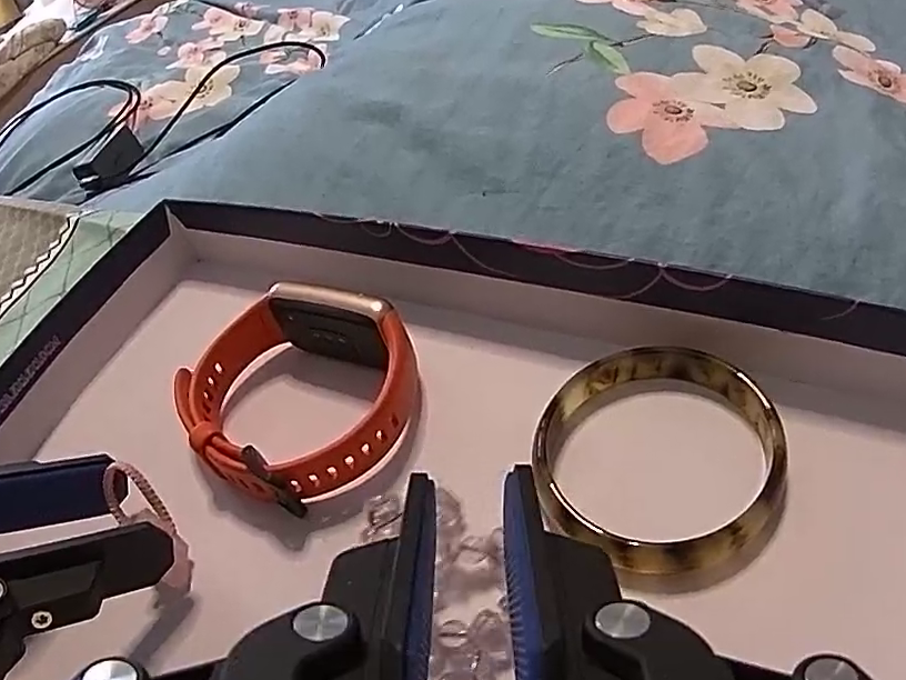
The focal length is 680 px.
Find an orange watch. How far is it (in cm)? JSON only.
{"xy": [346, 326], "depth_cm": 18.7}
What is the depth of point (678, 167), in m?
0.351
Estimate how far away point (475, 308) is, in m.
0.202
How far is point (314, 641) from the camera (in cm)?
7.3
